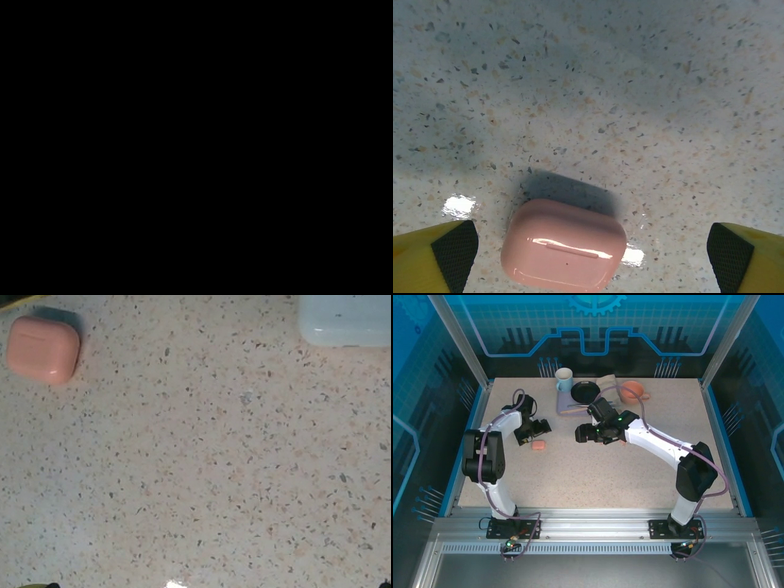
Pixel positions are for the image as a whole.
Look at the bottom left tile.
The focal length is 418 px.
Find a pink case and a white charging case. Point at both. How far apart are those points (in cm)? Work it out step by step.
Pink case: pixel (43, 348), depth: about 28.8 cm
White charging case: pixel (362, 300), depth: about 20.4 cm
Offset in the image plane: about 19.1 cm
Depth offset = 28.8 - 20.4 = 8.4 cm
Straight-line distance = sqrt(offset in the image plane^2 + depth offset^2) = sqrt(19.1^2 + 8.4^2) = 20.9 cm
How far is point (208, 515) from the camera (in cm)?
25.9
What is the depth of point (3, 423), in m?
0.332
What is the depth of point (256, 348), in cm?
24.7
